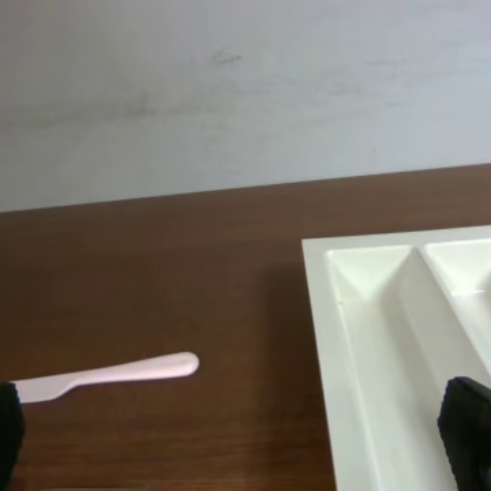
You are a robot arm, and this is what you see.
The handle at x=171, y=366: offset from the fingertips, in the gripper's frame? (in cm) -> 4.8 cm to the left / 15.4 cm down / 18.8 cm forward.
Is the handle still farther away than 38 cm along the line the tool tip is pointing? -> No.
